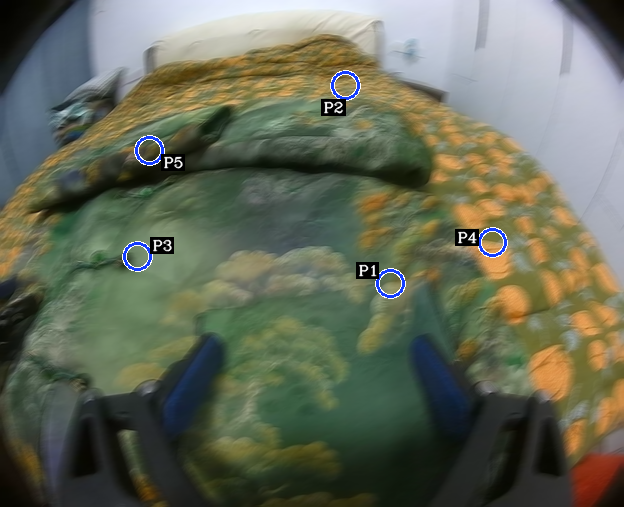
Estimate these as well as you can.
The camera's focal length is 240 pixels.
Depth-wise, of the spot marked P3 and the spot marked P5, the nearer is the spot marked P3.
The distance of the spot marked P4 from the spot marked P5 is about 0.350 metres.
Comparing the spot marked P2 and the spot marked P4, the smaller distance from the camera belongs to the spot marked P4.
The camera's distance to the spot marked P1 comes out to 0.113 metres.
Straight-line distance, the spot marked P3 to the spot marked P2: 0.851 metres.
